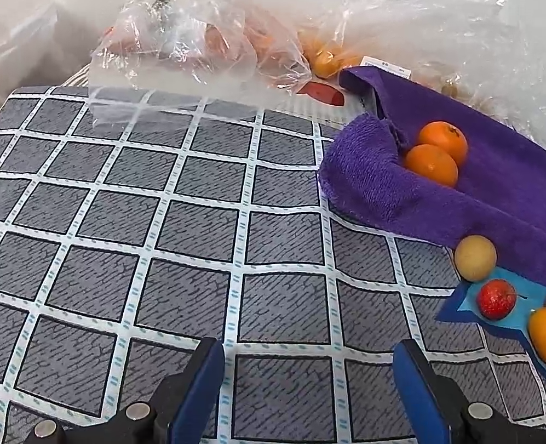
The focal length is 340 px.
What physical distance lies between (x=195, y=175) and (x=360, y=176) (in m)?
0.091

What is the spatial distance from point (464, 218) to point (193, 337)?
15.4 centimetres

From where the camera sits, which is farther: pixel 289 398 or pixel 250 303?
pixel 250 303

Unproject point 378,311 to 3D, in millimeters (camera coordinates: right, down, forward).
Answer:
(48, 41, 146)

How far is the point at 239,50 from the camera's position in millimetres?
260

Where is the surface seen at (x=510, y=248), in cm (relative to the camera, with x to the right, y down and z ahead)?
(14.7, 1.3, 17.2)

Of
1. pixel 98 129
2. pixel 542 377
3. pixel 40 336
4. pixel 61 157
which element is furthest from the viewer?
pixel 98 129

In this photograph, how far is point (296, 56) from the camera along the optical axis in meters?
0.233

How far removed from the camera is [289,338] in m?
0.126

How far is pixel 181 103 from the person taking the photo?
22.6 cm

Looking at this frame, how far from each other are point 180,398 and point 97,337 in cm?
5.7

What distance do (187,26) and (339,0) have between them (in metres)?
0.218

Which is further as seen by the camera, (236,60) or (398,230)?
(236,60)

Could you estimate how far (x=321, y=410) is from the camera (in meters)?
0.106

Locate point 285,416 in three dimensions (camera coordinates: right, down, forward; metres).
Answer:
(0.003, 0.067, 0.104)

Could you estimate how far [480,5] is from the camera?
0.909ft

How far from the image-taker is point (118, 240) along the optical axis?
0.480 ft

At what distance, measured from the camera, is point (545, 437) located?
0.048 meters

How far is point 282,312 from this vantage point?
13.3 cm

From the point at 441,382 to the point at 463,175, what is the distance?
227mm

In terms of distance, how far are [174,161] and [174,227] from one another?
0.171 feet

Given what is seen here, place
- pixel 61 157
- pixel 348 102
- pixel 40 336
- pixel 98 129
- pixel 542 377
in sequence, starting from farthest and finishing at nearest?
pixel 348 102 → pixel 98 129 → pixel 61 157 → pixel 542 377 → pixel 40 336

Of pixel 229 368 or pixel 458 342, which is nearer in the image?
pixel 229 368
